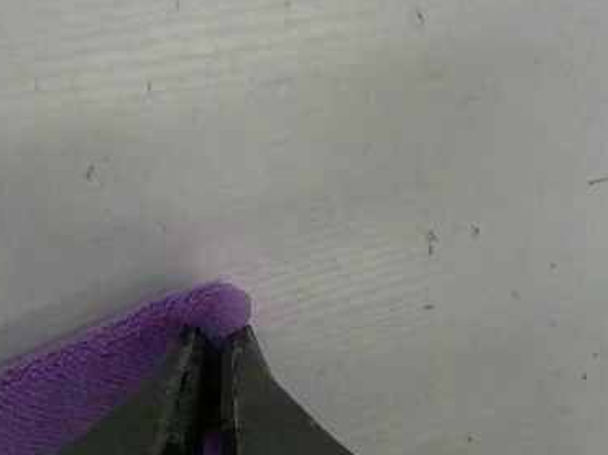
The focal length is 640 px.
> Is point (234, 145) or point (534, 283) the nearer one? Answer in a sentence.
When point (234, 145) and point (534, 283) are compared by distance to the camera, the closer is point (234, 145).
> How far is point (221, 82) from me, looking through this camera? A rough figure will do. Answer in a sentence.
The image puts point (221, 82) at a depth of 17 cm.
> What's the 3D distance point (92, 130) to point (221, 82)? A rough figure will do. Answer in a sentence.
A straight line from point (92, 130) to point (221, 82) would be 4 cm long.
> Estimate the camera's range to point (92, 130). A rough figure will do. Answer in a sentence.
From the viewpoint of this photo, point (92, 130) is 16 cm away.
